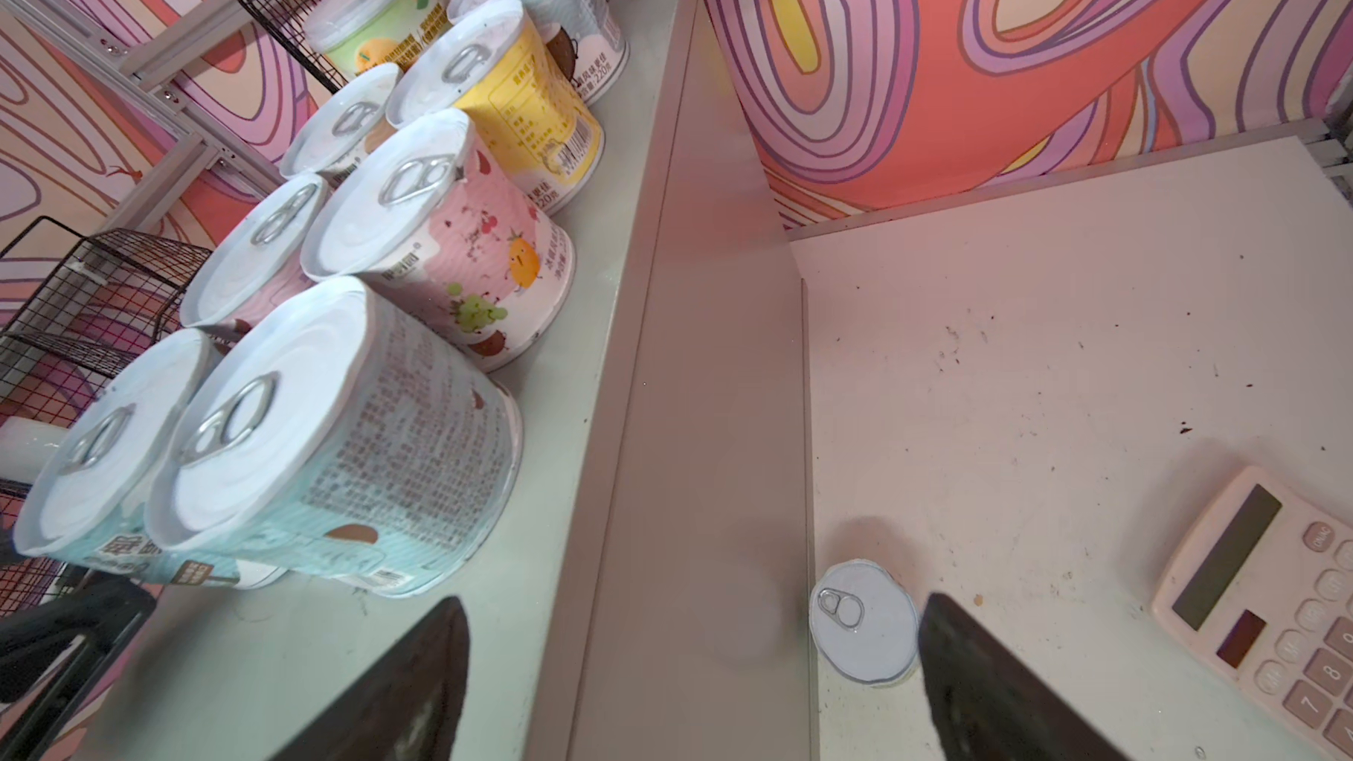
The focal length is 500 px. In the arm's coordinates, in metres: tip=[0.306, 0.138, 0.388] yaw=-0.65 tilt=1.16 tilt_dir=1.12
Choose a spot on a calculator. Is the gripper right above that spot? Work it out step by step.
Calculator: at (1252, 601)
Where the gripper would land: (889, 710)
Gap right in the picture: about 0.225 m
Gap up in the picture: about 0.046 m
Picture right, in the arm's axes = (cos(yaw), sin(yaw)) = (cos(-0.65), sin(-0.65)) = (0.796, -0.605)
Picture up, in the arm's axes = (-sin(yaw), cos(yaw)) = (0.605, 0.796)
Move = gap right * picture right + gap up * picture up = 0.225 * (0.796, -0.605) + 0.046 * (0.605, 0.796) = (0.207, -0.100) m
Target = tip + move = (0.306, 0.138) + (0.207, -0.100) = (0.513, 0.038) m
Distance to move = sqrt(0.207^2 + (-0.100)^2) = 0.230 m
Lined up (within 0.02 m)? 0.230 >= 0.02, so no
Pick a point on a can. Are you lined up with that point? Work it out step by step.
Can: at (488, 71)
Where the gripper would land: (889, 710)
Gap right in the picture: about -0.063 m
Gap up in the picture: about 0.181 m
Picture right, in the arm's axes = (cos(yaw), sin(yaw)) = (cos(-0.65), sin(-0.65)) = (0.796, -0.605)
Picture up, in the arm's axes = (-sin(yaw), cos(yaw)) = (0.605, 0.796)
Move = gap right * picture right + gap up * picture up = -0.063 * (0.796, -0.605) + 0.181 * (0.605, 0.796) = (0.059, 0.182) m
Target = tip + move = (0.306, 0.138) + (0.059, 0.182) = (0.365, 0.320) m
Distance to move = sqrt(0.059^2 + 0.182^2) = 0.191 m
Lined up (within 0.02 m)? 0.191 >= 0.02, so no
